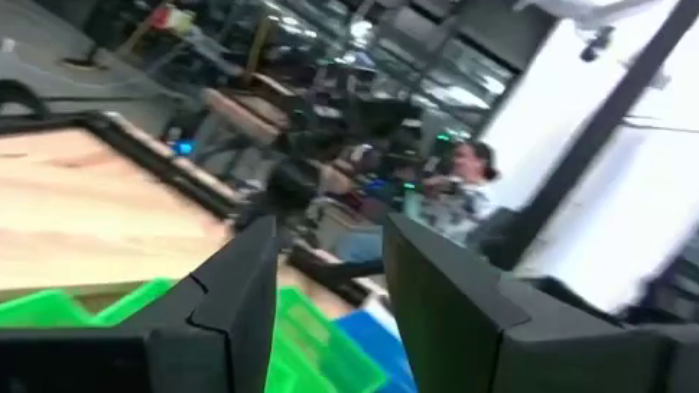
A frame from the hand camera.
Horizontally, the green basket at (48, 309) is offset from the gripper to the left.
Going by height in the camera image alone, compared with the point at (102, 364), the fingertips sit higher.
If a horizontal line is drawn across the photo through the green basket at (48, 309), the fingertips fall above it.
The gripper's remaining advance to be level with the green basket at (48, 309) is 17 centimeters.
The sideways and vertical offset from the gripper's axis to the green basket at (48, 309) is 18 centimeters left and 16 centimeters down.
